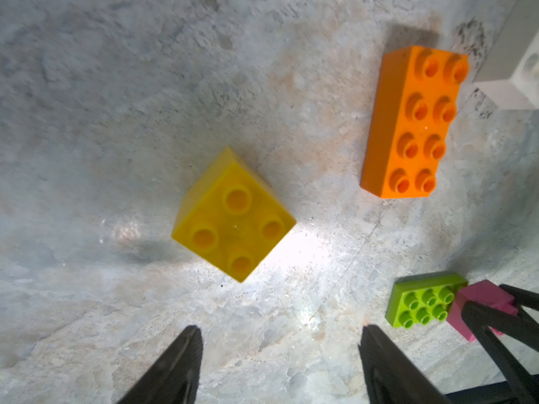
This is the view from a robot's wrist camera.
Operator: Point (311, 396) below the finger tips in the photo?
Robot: Yes.
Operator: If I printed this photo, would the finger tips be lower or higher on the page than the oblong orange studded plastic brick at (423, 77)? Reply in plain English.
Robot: The finger tips are lower in the photo.
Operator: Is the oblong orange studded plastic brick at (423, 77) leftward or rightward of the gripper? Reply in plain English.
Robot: From the hand's current position, the oblong orange studded plastic brick at (423, 77) is to the right.
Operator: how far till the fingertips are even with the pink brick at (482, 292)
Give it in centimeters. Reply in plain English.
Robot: The approach depth from the fingertips to the pink brick at (482, 292) is about 6.6 cm.
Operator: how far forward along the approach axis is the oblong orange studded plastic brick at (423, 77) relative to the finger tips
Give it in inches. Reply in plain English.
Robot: The remaining forward travel before the fingers are even with the oblong orange studded plastic brick at (423, 77) is 1.9 in.
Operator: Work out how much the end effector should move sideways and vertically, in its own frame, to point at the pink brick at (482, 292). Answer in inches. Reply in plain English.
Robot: The sideways and vertical offset from the gripper's axis to the pink brick at (482, 292) is 6.0 in right and 1.9 in down.
